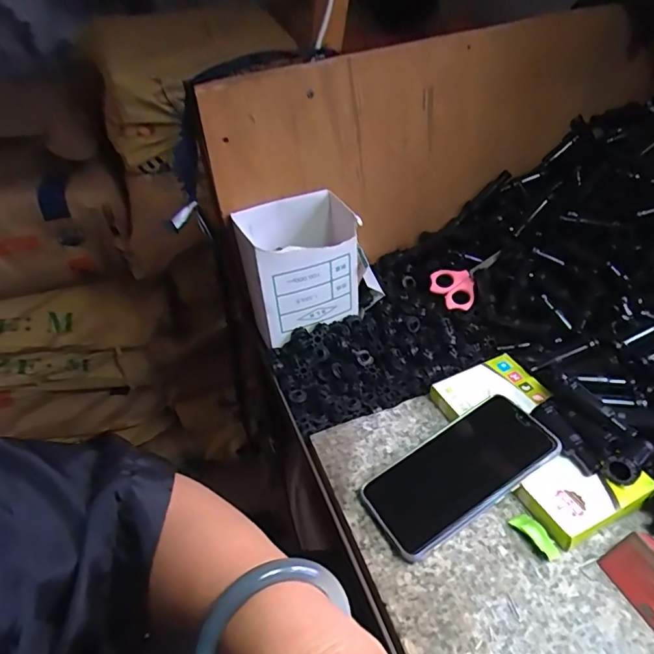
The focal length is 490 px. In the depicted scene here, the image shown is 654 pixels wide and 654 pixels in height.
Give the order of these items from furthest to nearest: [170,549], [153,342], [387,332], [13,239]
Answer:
[153,342], [13,239], [387,332], [170,549]

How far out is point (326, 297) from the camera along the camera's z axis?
566 millimetres

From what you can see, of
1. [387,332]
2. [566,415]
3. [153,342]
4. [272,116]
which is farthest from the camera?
[153,342]

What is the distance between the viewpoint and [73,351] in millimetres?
1056

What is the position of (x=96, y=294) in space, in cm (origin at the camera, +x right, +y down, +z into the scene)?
(-46.3, -6.5, 99.1)

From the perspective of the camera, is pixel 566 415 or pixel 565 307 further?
pixel 565 307

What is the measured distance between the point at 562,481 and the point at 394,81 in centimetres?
42.3

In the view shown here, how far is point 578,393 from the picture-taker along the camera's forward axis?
42.1 cm

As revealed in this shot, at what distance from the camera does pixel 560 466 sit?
40.2 cm

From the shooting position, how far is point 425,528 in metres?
0.38

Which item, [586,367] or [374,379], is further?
[374,379]

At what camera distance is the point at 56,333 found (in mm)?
1020

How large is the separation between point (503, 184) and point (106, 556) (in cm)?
63.4

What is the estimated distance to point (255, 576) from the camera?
0.21m

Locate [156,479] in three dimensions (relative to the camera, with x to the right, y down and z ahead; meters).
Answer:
(-0.096, 0.086, 0.279)

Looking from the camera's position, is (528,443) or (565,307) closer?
(528,443)

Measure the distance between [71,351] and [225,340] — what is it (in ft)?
1.07

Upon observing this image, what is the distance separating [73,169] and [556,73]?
2.502 feet

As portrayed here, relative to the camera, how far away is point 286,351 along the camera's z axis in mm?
574

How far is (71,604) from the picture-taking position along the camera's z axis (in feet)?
0.81

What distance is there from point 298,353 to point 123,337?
643 millimetres

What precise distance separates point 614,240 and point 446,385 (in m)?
0.27

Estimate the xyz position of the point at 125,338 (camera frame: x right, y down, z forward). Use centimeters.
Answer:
(-43.6, 2.5, 106.4)
